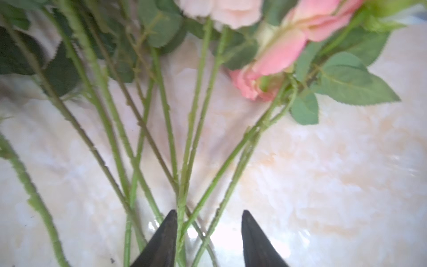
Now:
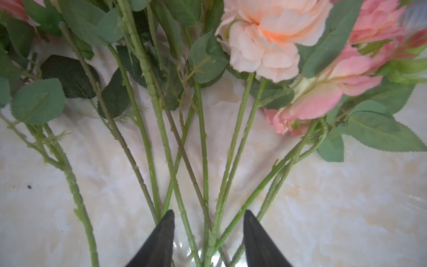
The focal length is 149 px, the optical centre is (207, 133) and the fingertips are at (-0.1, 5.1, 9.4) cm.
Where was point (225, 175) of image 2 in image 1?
[187, 144]
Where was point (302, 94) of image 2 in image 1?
[266, 47]
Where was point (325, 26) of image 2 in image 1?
out of view
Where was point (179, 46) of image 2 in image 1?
[126, 2]
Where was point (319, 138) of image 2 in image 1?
[289, 98]
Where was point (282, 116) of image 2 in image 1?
[246, 75]
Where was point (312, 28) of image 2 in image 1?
out of view
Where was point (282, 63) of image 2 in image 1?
[240, 4]
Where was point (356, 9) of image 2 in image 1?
out of view
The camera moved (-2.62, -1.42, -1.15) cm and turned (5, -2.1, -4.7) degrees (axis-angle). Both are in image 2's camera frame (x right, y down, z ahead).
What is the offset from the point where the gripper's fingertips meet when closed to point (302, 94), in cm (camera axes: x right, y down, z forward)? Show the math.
Same point in image 1: (266, 47)
Lens distortion: small, but non-square pixels can throw off triangulation
Depth ≈ 11.4 cm
Right of the camera ≈ 7.3 cm
Down from the camera ≈ -2.8 cm
From the fingertips = (right, down, depth) − fingertips = (7.3, -2.8, 11.4) − (-0.1, 5.1, 9.4) = (7.4, -7.9, 2.0) cm
Is that point where the fingertips would close? no
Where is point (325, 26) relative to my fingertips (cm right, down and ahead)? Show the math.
Same point in image 1: out of view, so can't triangulate
Depth ≈ 9.8 cm
Right of the camera ≈ 7.8 cm
Down from the camera ≈ -6.6 cm
From the fingertips = (right, down, depth) − fingertips = (7.8, -6.6, 9.8) − (-0.1, 5.1, 9.4) = (7.9, -11.7, 0.4) cm
Is that point where the fingertips would close? no
